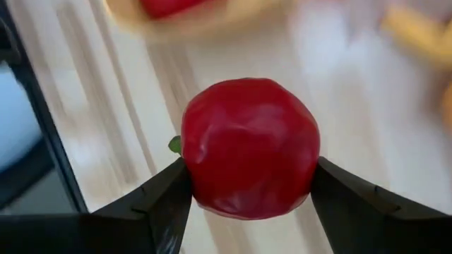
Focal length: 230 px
The depth of the red tomato is 8.6 cm.
For the red tomato, the width is 5.6 cm.
